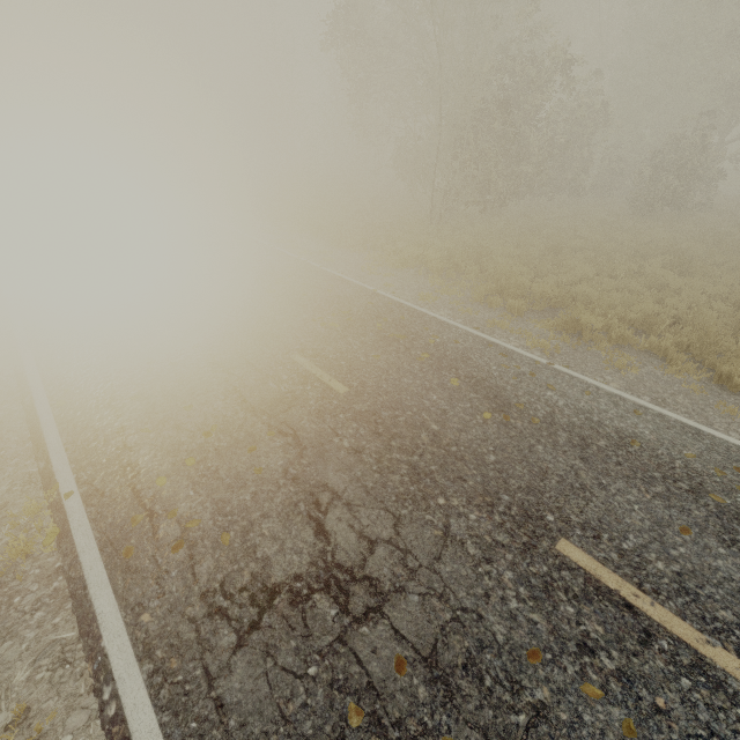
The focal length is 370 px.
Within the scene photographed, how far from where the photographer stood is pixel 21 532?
388cm

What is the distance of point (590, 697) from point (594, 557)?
49.2 inches

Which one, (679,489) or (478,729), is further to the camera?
(679,489)

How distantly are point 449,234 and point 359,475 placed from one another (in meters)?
12.9

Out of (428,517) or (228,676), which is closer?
(228,676)

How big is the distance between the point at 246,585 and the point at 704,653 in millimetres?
4009

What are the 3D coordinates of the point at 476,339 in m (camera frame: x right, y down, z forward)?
(2.25, -0.64, 7.78)

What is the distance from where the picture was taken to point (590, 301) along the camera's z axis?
9.95 metres

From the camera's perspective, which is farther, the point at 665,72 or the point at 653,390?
the point at 665,72

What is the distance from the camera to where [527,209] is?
65.1 ft

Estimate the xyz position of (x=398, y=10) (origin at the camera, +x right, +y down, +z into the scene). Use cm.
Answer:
(145, -1844, 1900)

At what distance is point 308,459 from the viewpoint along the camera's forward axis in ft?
15.7

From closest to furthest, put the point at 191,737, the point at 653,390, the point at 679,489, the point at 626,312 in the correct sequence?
the point at 191,737
the point at 679,489
the point at 653,390
the point at 626,312

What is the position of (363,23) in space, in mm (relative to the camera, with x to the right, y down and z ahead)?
(-313, -17066, 18234)

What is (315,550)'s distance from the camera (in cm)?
380

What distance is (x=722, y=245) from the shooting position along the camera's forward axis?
13.6 meters

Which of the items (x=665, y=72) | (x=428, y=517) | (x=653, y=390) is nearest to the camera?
(x=428, y=517)

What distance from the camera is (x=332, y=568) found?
12.0ft

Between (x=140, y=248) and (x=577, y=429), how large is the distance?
13.5 meters

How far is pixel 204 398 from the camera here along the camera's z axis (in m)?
5.80

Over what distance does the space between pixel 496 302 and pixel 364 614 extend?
8.04 metres

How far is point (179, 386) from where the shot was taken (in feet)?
19.8

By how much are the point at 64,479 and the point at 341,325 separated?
518 centimetres
